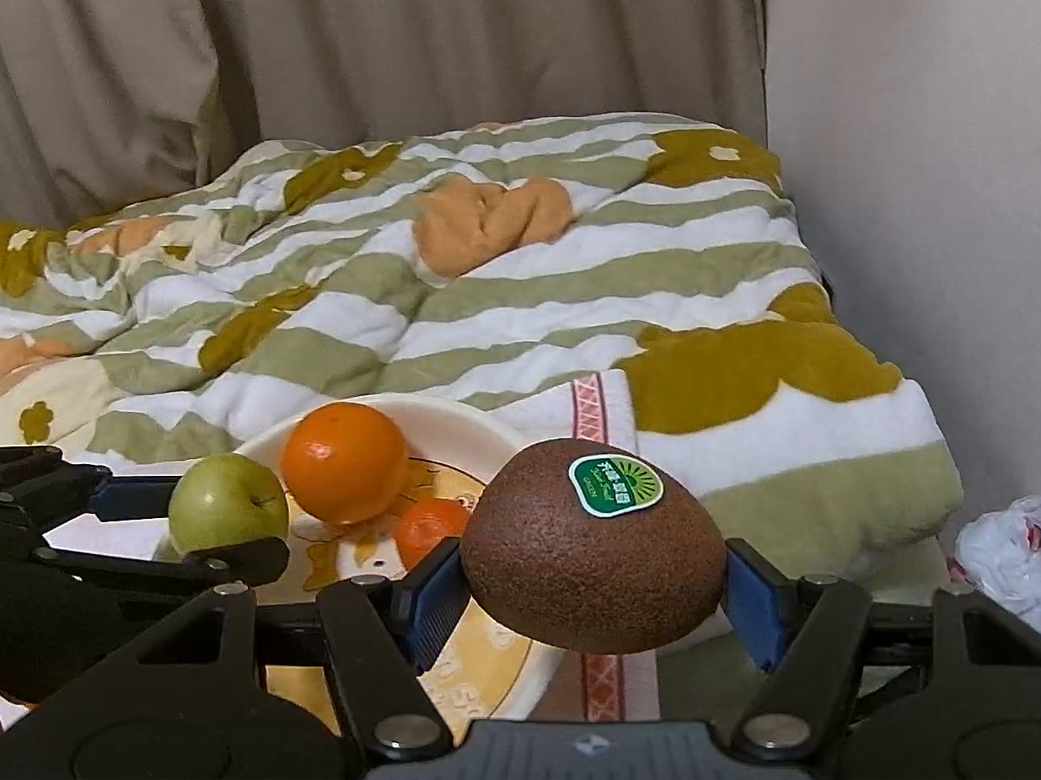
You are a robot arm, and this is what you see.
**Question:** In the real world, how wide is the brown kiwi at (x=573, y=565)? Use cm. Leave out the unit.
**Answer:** 5.4

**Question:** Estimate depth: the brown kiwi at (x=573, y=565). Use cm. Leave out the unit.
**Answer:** 11.7

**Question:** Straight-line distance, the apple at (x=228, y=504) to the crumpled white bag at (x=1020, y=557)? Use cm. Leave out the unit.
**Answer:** 63.0

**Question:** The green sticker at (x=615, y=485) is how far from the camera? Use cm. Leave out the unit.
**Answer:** 12.6

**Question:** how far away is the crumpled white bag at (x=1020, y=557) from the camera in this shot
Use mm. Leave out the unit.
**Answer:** 490

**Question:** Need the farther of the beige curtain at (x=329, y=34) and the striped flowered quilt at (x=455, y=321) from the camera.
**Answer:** beige curtain

